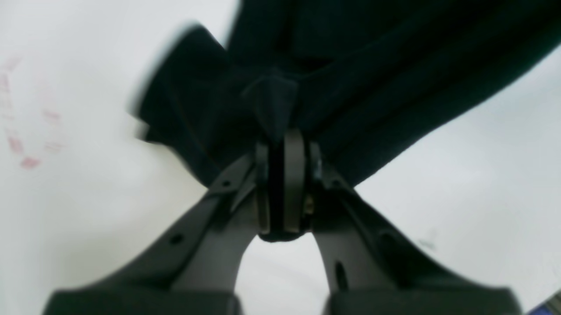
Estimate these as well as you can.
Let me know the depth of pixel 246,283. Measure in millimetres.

Around 233 millimetres.

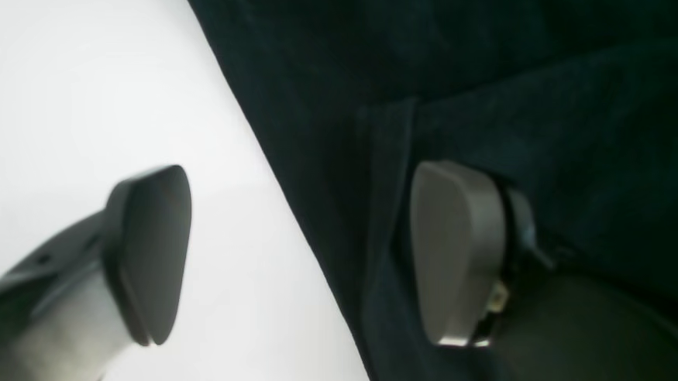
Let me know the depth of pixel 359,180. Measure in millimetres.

Around 156 millimetres.

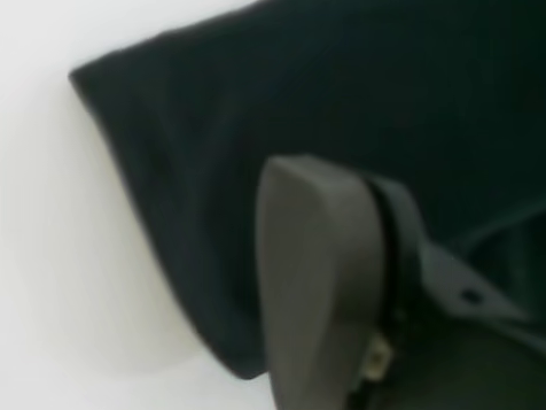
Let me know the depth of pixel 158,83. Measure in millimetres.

Around 174 millimetres.

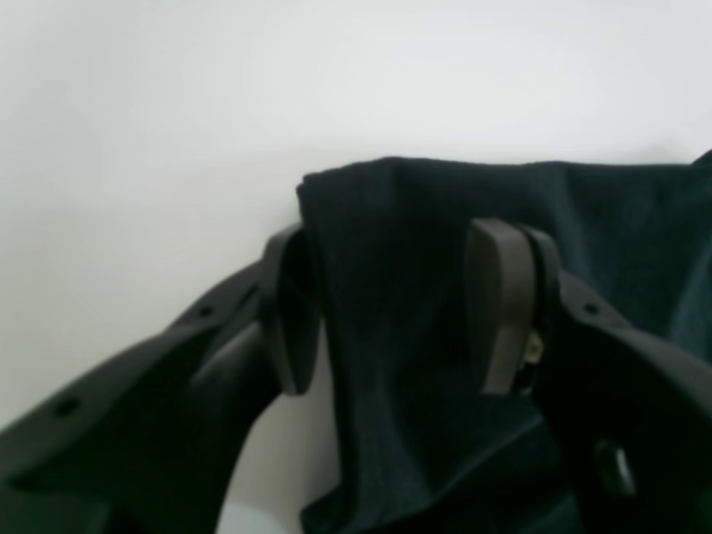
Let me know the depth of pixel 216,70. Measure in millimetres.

Around 121 millimetres.

